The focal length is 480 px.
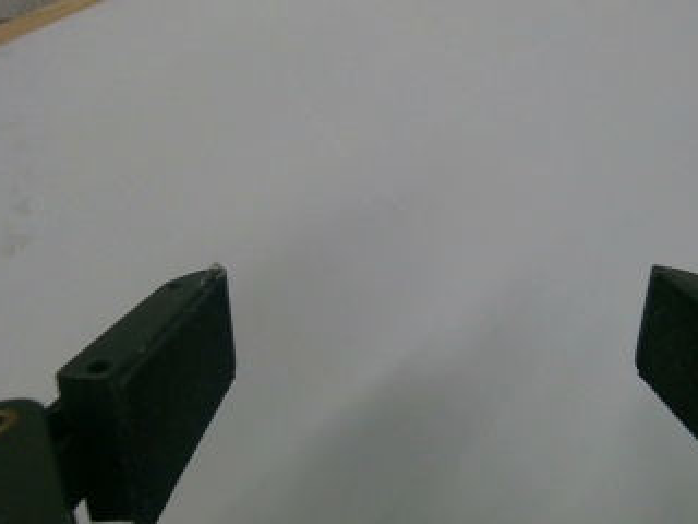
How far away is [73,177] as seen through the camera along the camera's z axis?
0.229 metres

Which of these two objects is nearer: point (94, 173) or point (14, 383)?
point (14, 383)

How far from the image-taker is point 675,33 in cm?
21.9

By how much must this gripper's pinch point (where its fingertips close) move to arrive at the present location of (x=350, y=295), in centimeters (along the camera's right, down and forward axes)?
(-1.8, 0.4, 5.4)

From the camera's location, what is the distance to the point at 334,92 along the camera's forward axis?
0.769 feet

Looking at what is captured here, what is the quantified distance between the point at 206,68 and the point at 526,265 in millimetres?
204

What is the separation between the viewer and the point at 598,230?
0.164m

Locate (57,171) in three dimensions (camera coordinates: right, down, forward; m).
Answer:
(-0.137, -0.043, 0.233)

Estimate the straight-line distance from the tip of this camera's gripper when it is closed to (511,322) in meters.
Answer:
0.053

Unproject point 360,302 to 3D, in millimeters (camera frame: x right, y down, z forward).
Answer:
(4, 14, 164)

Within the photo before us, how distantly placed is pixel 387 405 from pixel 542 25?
0.213m

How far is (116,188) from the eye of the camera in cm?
21.9

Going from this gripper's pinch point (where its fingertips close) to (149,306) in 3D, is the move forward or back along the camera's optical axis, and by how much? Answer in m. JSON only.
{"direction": "back", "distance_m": 0.029}

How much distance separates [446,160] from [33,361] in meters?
0.171

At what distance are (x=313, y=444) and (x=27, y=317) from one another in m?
0.123

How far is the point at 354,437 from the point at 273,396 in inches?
1.15

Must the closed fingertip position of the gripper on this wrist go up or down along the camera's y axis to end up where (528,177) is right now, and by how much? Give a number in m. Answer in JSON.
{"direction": "up", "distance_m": 0.041}

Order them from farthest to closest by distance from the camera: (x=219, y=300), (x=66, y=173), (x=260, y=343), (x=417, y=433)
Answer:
(x=66, y=173) → (x=260, y=343) → (x=417, y=433) → (x=219, y=300)

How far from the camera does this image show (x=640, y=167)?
17.7 cm

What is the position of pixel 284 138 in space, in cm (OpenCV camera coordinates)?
(-2.9, -5.7, 22.0)

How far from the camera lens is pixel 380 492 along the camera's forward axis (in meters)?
0.129

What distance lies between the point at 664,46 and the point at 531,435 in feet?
0.659

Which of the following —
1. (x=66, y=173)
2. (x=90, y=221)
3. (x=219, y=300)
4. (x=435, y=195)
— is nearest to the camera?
(x=219, y=300)

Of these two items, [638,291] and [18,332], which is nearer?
[638,291]

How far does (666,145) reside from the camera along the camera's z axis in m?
0.180

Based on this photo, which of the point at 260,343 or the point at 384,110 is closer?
the point at 260,343

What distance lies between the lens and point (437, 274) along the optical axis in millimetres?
165
